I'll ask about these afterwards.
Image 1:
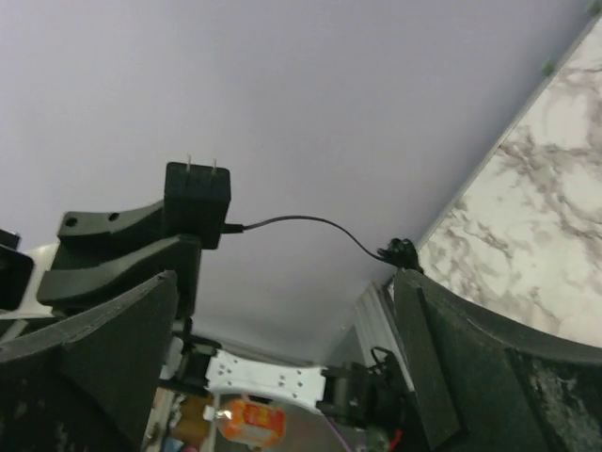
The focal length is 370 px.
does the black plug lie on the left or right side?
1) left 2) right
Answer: 1) left
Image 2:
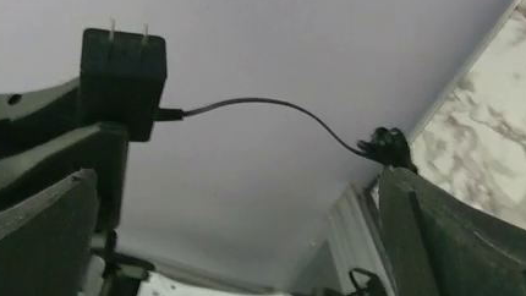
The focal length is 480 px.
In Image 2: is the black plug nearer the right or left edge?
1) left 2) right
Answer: 1) left
